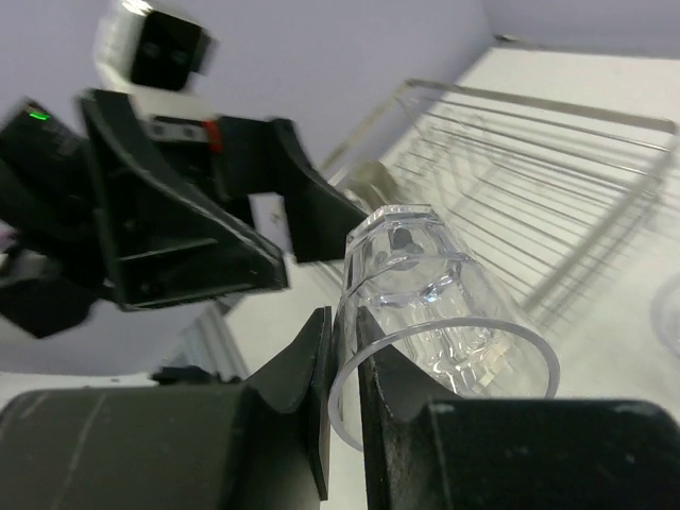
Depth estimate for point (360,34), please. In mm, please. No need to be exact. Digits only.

674

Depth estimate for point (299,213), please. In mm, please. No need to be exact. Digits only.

266

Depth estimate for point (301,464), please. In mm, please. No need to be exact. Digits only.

70

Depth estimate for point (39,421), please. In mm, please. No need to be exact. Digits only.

33

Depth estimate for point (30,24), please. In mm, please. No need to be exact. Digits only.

487

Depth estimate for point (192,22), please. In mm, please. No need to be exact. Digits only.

227

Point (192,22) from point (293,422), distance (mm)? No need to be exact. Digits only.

240

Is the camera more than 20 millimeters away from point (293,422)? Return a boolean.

True

